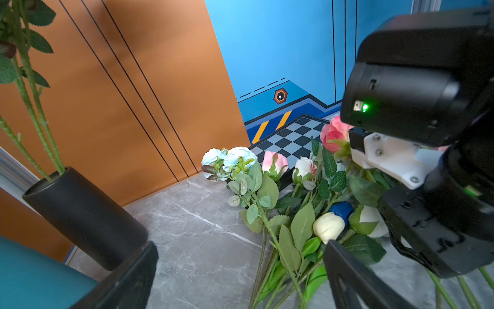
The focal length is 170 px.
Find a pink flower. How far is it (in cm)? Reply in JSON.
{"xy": [335, 130], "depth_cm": 25.2}
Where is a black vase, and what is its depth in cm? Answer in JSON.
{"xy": [86, 216], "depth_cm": 30.4}
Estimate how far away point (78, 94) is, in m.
0.419
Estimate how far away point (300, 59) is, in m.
0.507
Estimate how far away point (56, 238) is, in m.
0.507
